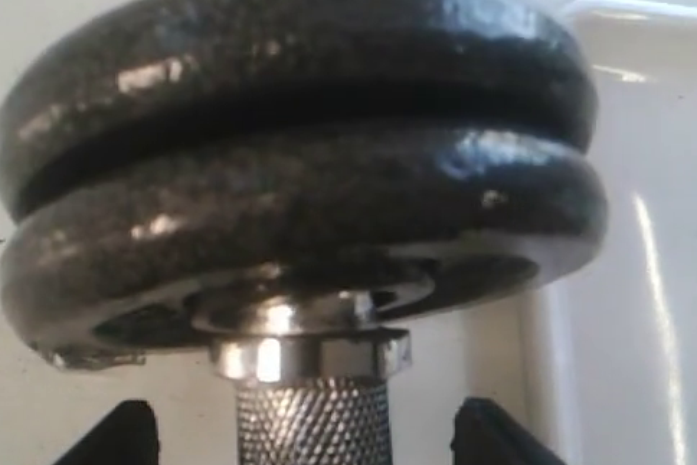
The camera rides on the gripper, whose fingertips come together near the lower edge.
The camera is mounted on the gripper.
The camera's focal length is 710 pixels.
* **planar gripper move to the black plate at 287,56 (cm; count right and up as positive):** (-0.3, 6.6)
